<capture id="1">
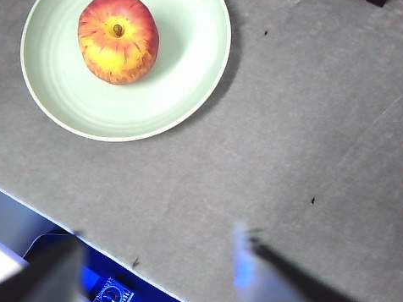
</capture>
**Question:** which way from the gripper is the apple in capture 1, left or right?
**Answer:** left

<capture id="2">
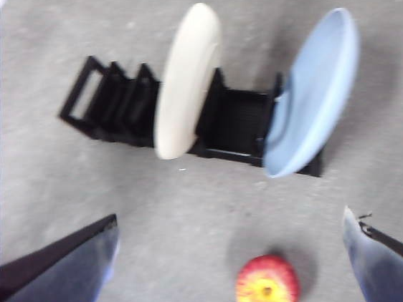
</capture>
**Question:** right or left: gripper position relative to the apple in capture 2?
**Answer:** left

